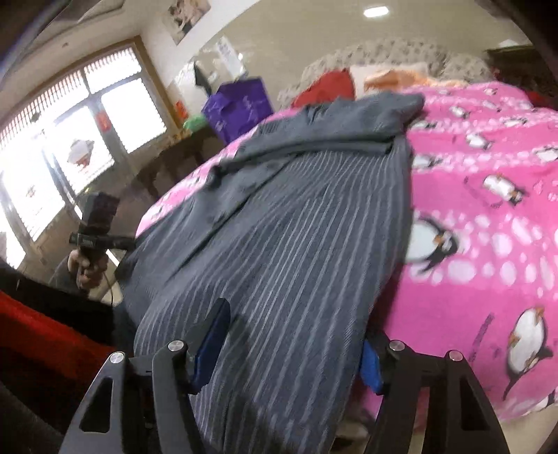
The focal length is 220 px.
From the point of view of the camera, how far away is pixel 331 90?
0.850 meters

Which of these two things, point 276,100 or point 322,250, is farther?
point 276,100

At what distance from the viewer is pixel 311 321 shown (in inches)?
3.74

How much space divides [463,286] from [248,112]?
1.039 metres

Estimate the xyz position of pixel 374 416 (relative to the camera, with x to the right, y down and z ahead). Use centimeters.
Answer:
(4.3, 7.7, 6.9)

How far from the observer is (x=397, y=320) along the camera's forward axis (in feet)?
0.303

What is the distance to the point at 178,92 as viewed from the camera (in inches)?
76.77

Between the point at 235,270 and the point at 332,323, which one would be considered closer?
the point at 332,323

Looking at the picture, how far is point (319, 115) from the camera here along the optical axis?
16.73 inches

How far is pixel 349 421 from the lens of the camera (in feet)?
0.247

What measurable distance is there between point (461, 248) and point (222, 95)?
3.452 feet

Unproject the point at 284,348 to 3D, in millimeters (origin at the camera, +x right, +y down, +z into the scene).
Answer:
(1, 46, 91)

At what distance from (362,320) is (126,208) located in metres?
2.833

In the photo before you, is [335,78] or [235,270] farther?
[335,78]

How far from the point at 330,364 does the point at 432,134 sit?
325mm

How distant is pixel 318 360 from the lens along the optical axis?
3.23 inches

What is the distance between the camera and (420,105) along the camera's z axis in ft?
0.811
